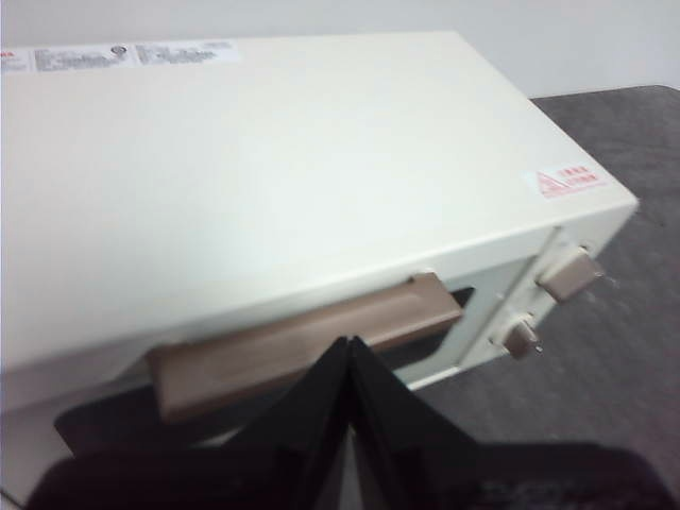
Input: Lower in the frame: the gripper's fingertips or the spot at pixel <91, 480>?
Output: the spot at pixel <91, 480>
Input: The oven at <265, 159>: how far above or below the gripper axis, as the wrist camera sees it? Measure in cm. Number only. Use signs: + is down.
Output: -3.1
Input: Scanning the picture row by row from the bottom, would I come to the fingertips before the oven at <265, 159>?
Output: yes
